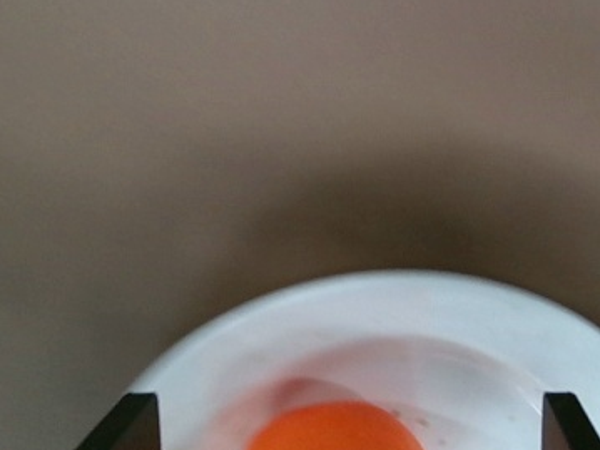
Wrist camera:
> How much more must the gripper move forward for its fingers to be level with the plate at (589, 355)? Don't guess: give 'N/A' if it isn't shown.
6.6 cm
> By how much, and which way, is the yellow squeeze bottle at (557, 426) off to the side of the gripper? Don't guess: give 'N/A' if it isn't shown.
N/A
